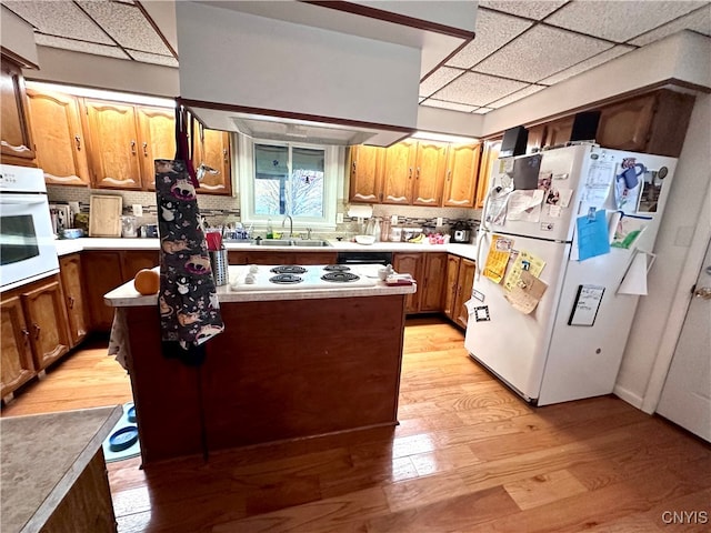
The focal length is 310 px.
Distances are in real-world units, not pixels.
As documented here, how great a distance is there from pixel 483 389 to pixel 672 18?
2489mm

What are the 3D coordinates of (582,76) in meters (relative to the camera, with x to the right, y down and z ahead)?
(1.73, -1.45, 2.34)

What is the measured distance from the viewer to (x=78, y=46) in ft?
7.56

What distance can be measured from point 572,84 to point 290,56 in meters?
2.25

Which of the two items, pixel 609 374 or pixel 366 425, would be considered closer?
pixel 366 425

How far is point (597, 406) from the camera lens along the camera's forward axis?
223 cm

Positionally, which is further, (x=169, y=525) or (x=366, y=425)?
(x=366, y=425)

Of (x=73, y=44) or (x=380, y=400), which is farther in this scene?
(x=73, y=44)

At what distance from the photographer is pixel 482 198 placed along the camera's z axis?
356 centimetres

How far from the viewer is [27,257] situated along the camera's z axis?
6.63 ft

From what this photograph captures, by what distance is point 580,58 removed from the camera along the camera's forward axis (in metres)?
2.12

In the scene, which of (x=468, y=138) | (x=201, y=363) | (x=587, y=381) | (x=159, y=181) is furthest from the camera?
(x=468, y=138)

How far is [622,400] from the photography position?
7.60 ft

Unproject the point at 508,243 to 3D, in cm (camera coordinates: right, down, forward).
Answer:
(115, -17, 232)

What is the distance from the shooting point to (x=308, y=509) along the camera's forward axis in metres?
1.42

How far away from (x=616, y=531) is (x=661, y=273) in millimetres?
1642

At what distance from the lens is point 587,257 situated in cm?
193

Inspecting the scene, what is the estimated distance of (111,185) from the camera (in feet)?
9.25

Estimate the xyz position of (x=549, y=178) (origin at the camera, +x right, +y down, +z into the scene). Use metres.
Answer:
(1.26, -0.57, 1.99)

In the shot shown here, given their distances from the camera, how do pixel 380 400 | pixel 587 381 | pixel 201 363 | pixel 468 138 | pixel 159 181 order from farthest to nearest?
pixel 468 138
pixel 587 381
pixel 380 400
pixel 201 363
pixel 159 181

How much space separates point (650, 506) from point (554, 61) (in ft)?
8.88

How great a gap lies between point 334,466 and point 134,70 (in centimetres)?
331

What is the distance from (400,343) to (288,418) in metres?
0.78
